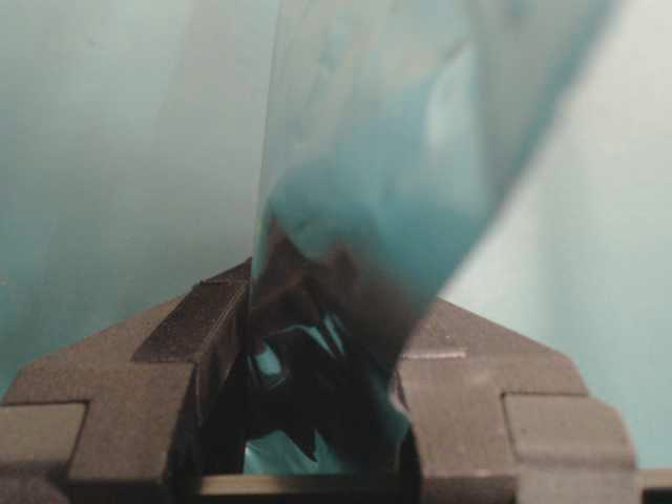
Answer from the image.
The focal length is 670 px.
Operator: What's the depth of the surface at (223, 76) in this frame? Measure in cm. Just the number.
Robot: 21.4
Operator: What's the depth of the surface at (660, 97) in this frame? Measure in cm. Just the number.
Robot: 23.9
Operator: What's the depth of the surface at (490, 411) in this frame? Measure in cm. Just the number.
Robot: 9.5
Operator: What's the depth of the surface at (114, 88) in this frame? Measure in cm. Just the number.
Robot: 20.5
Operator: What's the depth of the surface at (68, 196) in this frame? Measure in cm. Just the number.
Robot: 18.6
